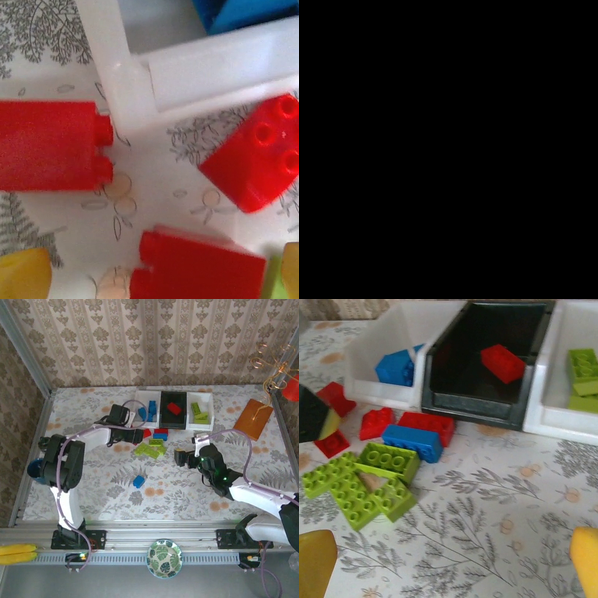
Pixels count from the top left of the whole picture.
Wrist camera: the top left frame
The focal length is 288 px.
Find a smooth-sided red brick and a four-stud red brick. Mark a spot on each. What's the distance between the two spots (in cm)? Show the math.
Smooth-sided red brick: pixel (40, 146), depth ≈ 9.7 cm
Four-stud red brick: pixel (261, 151), depth ≈ 11.7 cm
Difference in the image plane ≈ 8.2 cm
Depth difference = 11.7 - 9.7 = 2.0 cm
Distance = sqrt(difference in the image plane^2 + depth difference^2) = sqrt(8.2^2 + 2.0^2) = 8.4 cm
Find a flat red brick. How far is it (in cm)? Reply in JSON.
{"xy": [199, 291], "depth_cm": 9.7}
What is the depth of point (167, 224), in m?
0.129
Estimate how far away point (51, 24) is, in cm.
13.5
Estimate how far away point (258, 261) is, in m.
0.100
